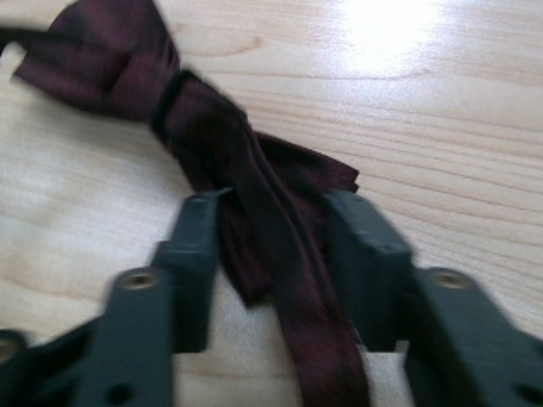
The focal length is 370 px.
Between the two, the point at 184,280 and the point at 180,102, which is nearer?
the point at 184,280

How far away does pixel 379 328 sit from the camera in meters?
0.07

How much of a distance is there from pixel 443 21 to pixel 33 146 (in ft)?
0.55

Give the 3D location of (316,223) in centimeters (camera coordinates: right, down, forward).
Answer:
(1.2, 0.5, 9.9)

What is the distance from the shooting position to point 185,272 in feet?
0.23

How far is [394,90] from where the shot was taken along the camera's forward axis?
0.14 m

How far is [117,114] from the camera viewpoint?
119 mm

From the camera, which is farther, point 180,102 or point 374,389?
point 180,102

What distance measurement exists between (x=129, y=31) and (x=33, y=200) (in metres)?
0.07

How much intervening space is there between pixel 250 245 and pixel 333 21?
0.11 metres

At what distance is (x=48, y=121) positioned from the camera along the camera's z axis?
0.13 metres

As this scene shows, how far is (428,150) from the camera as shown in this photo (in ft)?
0.43

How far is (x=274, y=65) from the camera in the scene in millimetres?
143

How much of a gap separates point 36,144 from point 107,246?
0.161 feet

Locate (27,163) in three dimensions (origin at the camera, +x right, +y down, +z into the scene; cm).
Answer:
(-8.5, -1.4, 12.2)

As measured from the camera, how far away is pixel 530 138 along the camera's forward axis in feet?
0.44

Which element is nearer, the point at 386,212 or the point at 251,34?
the point at 386,212

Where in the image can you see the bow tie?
(207, 119)
